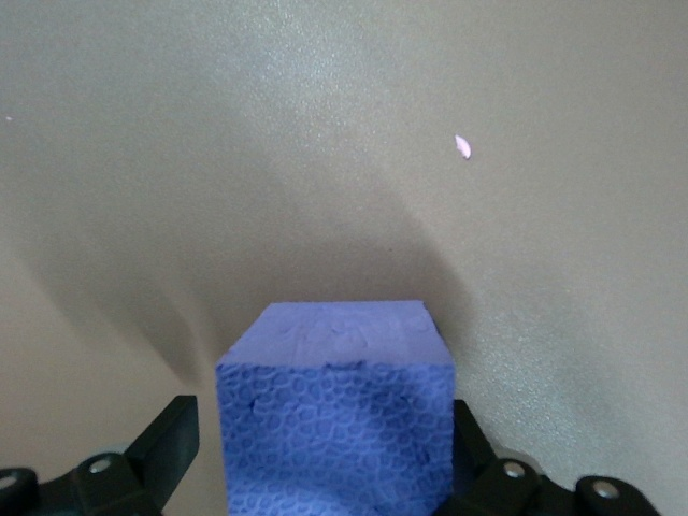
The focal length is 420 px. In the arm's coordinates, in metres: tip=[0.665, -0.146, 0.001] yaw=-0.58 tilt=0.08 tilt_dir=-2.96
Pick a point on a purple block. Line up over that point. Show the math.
Purple block: pixel (335, 415)
Going straight down, the gripper lands at: (322, 413)
Gap right in the picture: about 0.011 m
Gap up in the picture: about 0.032 m
Picture right, in the arm's axes = (cos(yaw), sin(yaw)) = (cos(-0.58), sin(-0.58)) = (0.836, -0.548)
Picture up, in the arm's axes = (-sin(yaw), cos(yaw)) = (0.548, 0.836)
Move = gap right * picture right + gap up * picture up = 0.011 * (0.836, -0.548) + 0.032 * (0.548, 0.836) = (0.027, 0.021) m
Goal = tip + move = (0.665, -0.146) + (0.027, 0.021) = (0.692, -0.125) m
Distance to move = sqrt(0.027^2 + 0.021^2) = 0.034 m
Already lined up (within 0.02 m)? 0.034 >= 0.02, so no
